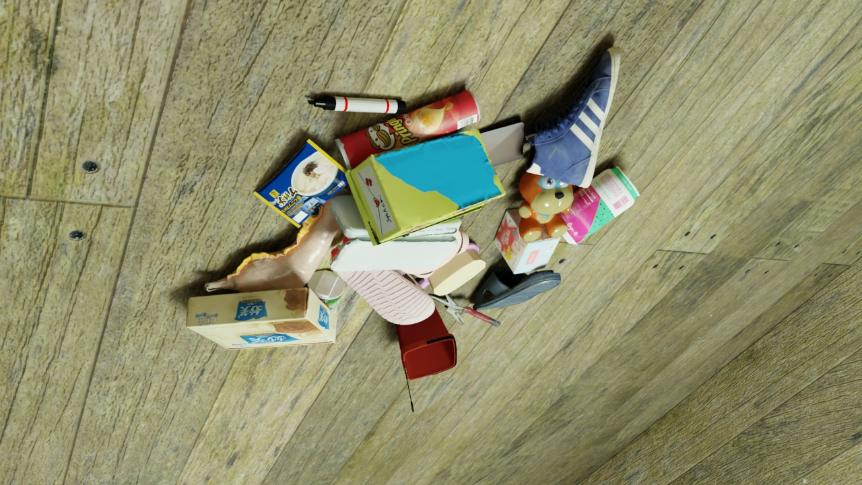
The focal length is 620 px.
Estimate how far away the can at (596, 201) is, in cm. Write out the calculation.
Edges: (563, 239), (635, 187)
True size ≈ 17.9 cm
Apparent size = sqrt((635 - 563)^2 + (239 - 187)^2) = 89 px
Depth = focal length * true size / apparent size = 620 * 17.9 / 89 = 124.7 cm
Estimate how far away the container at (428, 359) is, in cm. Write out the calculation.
Edges: (396, 325), (413, 411)
True size ≈ 18.7 cm
Apparent size = sqrt((413 - 396)^2 + (411 - 325)^2) = 88 px
Depth = focal length * true size / apparent size = 620 * 18.7 / 88 = 131.8 cm
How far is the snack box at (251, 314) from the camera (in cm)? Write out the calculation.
Edges: (185, 325), (334, 313)
True size ≈ 25.3 cm
Apparent size = sqrt((334 - 185)^2 + (325 - 313)^2) = 149 px
Depth = focal length * true size / apparent size = 620 * 25.3 / 149 = 105.3 cm
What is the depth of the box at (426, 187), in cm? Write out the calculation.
Edges: (357, 206), (489, 158)
True size ≈ 21.1 cm
Apparent size = sqrt((489 - 357)^2 + (206 - 158)^2) = 140 px
Depth = focal length * true size / apparent size = 620 * 21.1 / 140 = 93.4 cm
